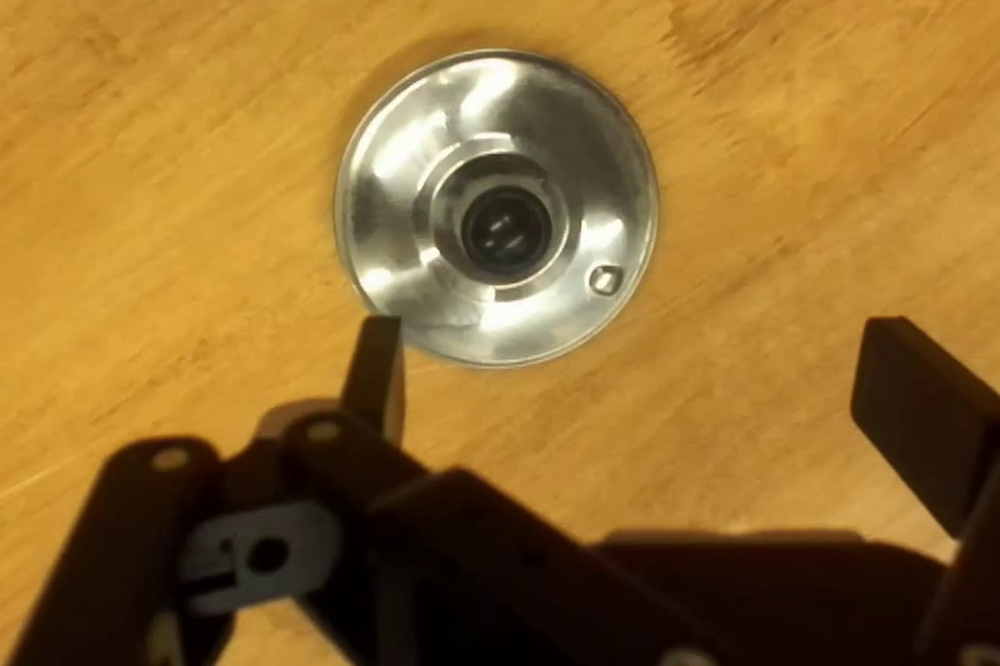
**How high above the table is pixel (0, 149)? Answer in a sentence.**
Relative to the table, the height of pixel (0, 149) is 0.0 cm.

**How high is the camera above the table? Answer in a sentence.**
The camera is 24.9 cm above the table.

